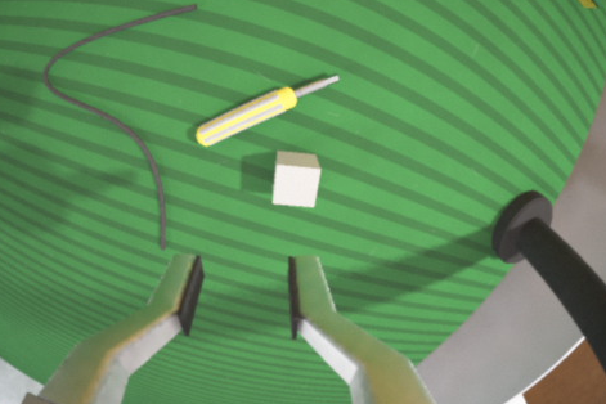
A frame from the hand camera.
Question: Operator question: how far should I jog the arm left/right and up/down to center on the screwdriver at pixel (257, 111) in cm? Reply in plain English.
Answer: In the plane at right angles to the fingers, the tool must move to align with the screwdriver at pixel (257, 111) by 0.1 cm to the right and 3.6 cm up.

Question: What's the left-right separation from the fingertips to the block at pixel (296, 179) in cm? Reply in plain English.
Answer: To line the gripper up with the block at pixel (296, 179), it needs to move 2.6 cm to the right.

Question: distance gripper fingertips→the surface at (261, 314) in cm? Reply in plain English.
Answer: Distance from the claw tips to the surface at (261, 314) is estimated at 22.6 cm.

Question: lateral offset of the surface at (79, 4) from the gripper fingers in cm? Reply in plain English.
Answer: The sideways correction needed to align the end effector with the surface at (79, 4) is 14.4 cm to the left.

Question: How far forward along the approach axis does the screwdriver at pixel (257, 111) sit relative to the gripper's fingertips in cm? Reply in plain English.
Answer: Moving straight along its axis, the tool tip reaches the level of the screwdriver at pixel (257, 111) after 11.0 cm.

